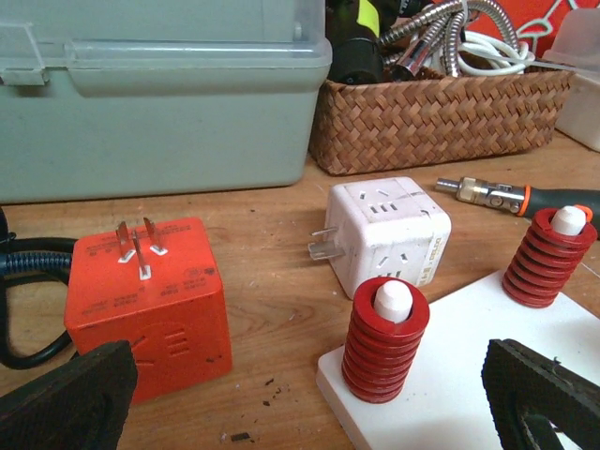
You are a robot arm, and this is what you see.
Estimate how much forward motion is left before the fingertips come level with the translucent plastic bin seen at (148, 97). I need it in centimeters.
18.1cm

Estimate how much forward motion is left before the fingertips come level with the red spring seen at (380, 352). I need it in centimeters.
3.4cm

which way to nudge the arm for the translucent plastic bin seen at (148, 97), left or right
left

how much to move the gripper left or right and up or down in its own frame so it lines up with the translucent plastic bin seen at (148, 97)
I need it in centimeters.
left: 10.7cm and up: 4.6cm

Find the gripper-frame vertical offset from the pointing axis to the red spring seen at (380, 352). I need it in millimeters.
down: 31mm

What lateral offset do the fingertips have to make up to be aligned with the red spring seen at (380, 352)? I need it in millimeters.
right: 27mm

